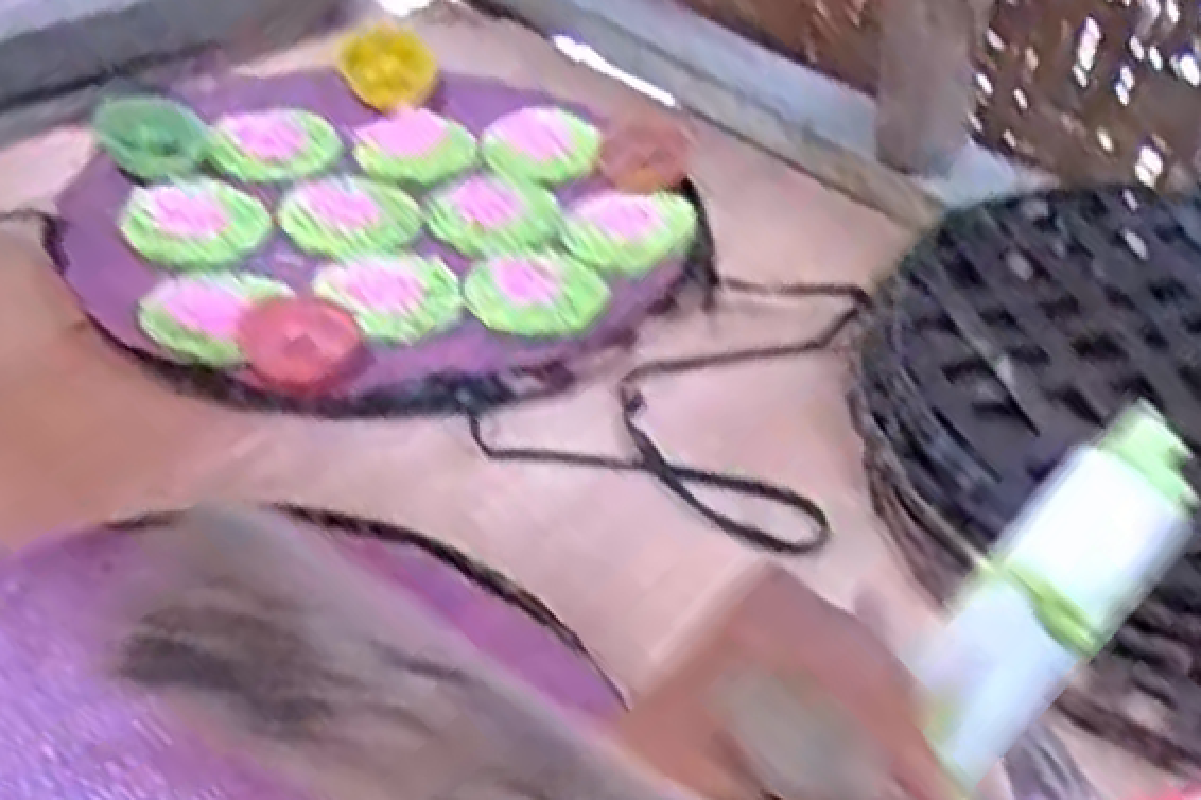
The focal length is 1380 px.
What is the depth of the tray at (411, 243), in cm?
83.0
